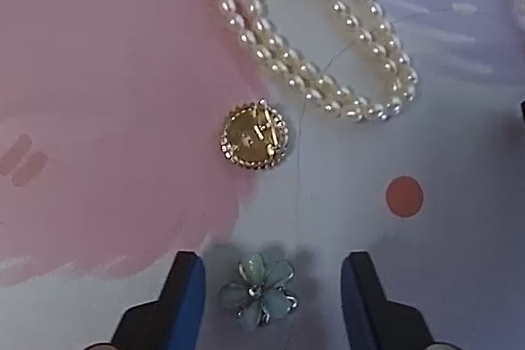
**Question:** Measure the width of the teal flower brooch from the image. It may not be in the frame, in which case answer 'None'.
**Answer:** Roughly 2.1 cm.

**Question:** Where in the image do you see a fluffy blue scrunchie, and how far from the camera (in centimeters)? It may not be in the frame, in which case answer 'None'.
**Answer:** None

